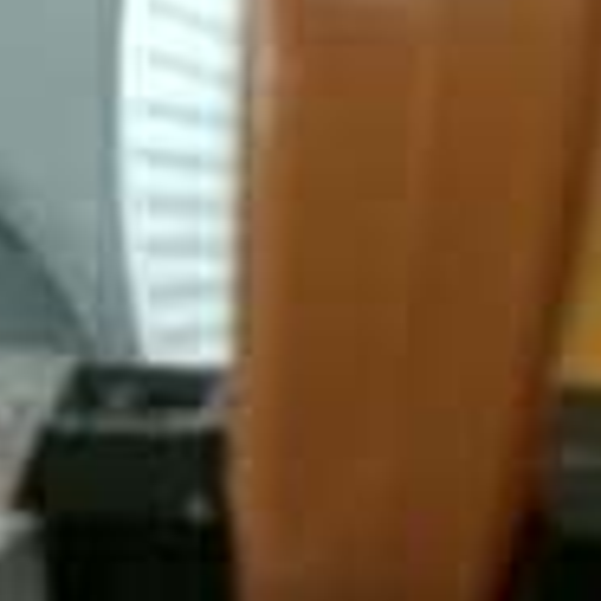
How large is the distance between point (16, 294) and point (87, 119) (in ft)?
0.195

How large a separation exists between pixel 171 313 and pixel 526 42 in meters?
0.158

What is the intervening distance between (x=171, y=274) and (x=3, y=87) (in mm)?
96

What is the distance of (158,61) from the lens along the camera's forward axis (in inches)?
7.09

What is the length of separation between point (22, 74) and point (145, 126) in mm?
78

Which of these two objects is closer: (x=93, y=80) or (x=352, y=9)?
(x=352, y=9)

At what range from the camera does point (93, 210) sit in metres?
0.238

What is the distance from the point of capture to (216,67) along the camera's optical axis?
0.175 m

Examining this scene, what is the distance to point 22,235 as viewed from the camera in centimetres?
26.6

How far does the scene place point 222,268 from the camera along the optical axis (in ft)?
0.608

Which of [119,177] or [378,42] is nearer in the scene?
[378,42]

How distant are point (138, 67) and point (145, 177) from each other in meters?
0.020

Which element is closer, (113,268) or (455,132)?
(455,132)

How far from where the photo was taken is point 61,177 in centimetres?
24.5

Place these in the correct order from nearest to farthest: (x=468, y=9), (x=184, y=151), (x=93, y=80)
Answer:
(x=468, y=9) → (x=184, y=151) → (x=93, y=80)

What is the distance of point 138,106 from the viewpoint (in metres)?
0.185

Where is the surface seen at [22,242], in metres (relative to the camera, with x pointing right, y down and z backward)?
(-0.075, -0.016, -0.266)

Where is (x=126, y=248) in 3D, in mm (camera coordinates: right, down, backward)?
(-41, -12, -232)

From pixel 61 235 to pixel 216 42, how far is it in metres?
0.095

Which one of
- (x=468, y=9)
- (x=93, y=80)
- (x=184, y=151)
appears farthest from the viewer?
(x=93, y=80)

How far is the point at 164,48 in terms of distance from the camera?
0.179 meters

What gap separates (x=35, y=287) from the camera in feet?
0.856

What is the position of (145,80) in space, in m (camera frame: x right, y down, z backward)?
(-0.029, -0.041, -0.183)
